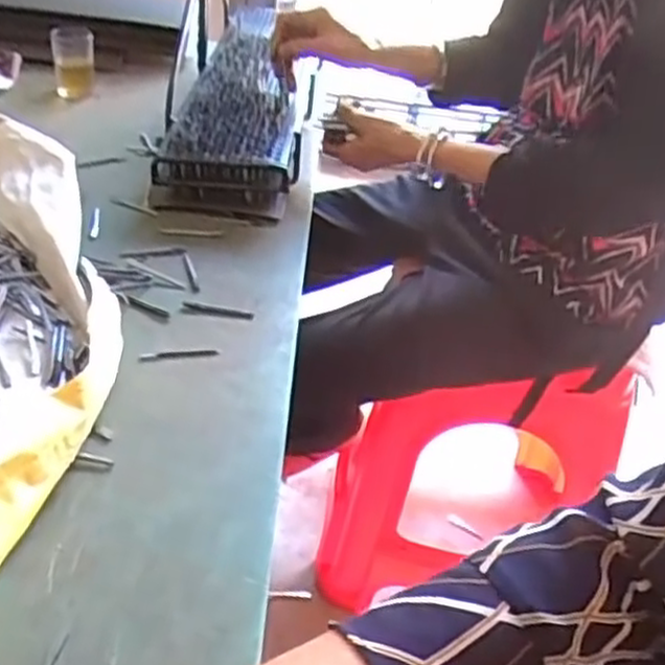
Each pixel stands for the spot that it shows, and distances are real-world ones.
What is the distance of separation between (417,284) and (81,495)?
1.651 ft

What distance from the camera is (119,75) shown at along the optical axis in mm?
1284

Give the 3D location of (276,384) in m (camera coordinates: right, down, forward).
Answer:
(-0.048, 0.044, 0.675)

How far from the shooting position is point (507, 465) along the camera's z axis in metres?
1.563

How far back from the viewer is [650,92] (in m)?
0.923

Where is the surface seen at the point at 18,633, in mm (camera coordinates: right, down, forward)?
(-185, 177, 450)

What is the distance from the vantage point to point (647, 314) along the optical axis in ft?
3.056

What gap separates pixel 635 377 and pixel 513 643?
77.2cm

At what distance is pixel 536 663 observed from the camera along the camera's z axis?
302mm

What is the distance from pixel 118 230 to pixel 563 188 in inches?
20.74

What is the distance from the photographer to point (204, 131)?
0.922 m

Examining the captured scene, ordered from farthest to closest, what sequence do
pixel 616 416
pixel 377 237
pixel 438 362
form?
pixel 377 237 > pixel 616 416 > pixel 438 362

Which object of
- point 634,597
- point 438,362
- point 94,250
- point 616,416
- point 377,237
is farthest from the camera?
point 377,237

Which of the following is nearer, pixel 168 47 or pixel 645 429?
pixel 645 429

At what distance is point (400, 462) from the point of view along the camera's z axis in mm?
1038

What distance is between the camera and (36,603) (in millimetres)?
466

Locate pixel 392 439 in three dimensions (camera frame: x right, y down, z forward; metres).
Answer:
(0.076, 0.137, 1.025)

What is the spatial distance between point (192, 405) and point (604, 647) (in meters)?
0.399

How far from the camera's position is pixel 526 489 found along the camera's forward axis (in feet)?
5.140

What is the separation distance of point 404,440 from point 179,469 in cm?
48.3

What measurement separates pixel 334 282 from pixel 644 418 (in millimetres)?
471

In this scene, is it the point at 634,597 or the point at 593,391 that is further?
the point at 593,391

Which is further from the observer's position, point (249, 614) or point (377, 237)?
point (377, 237)
